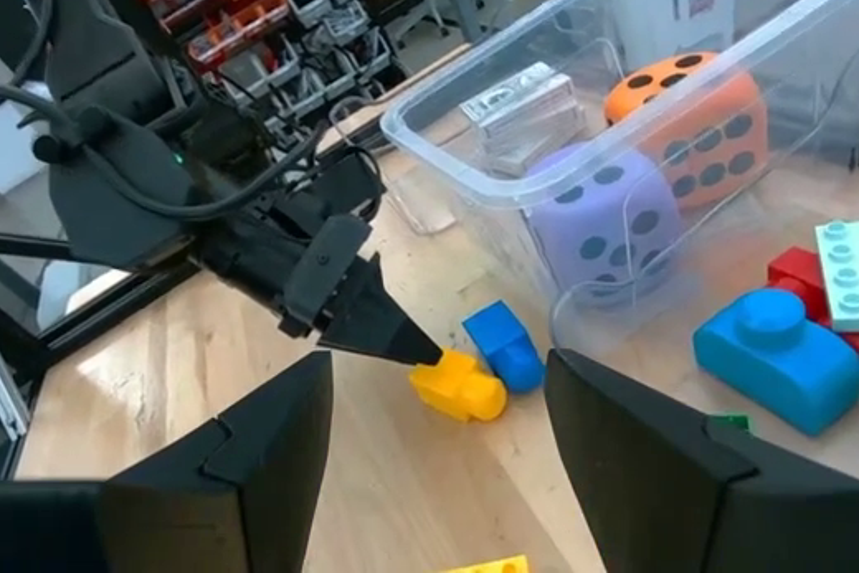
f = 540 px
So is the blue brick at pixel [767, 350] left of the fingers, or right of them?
Right.
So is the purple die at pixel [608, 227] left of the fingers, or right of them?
Right.
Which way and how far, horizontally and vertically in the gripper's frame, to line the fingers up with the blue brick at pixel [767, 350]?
Right by 6.5 inches; down by 2.4 inches.
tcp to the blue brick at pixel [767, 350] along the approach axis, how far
4.8 inches.
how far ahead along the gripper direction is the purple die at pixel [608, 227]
7.3 inches.
